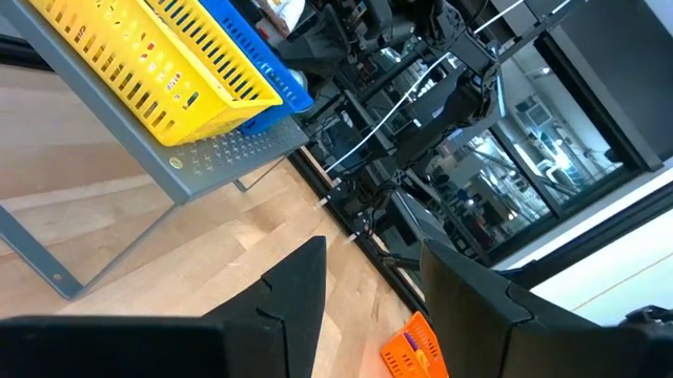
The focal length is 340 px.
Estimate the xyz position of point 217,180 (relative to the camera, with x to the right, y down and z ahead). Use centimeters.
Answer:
(-8.5, -0.8, 23.7)

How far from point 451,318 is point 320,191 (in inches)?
27.52

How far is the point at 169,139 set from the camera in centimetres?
20.6

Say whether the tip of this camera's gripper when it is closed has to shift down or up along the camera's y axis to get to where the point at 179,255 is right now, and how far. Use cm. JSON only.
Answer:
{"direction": "down", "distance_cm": 4.6}

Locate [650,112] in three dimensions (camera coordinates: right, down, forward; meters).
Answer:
(1.801, -0.459, 1.951)

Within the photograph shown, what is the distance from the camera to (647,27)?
6.051 ft

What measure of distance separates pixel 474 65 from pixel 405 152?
0.812 feet

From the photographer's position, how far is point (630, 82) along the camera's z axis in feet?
6.335

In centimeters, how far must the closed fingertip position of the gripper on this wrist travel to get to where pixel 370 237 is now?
69.8

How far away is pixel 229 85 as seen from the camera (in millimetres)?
277

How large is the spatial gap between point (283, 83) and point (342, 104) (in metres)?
1.092

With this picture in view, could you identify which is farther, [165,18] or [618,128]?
[618,128]

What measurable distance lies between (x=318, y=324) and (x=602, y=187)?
112.60 inches

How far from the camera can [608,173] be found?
91.18 inches

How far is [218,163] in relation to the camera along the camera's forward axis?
0.826 ft

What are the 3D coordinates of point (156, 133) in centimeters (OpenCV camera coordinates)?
(-11.1, -3.5, 20.6)

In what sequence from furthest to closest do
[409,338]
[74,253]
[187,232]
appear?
1. [409,338]
2. [187,232]
3. [74,253]

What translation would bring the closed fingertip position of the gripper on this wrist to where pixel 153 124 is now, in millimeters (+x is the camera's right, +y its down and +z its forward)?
(-123, -60, 95)

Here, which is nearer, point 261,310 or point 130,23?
point 261,310

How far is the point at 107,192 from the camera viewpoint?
1.076ft

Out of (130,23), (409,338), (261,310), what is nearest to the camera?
(261,310)

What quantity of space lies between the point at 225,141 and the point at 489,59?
481 mm

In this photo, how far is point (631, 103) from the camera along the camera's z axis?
1958 millimetres

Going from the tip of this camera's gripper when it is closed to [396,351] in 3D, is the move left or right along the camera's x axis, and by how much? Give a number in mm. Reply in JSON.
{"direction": "right", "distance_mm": 82}

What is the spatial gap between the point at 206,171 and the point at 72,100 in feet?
0.844

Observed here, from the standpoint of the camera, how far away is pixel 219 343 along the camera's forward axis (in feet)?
0.119
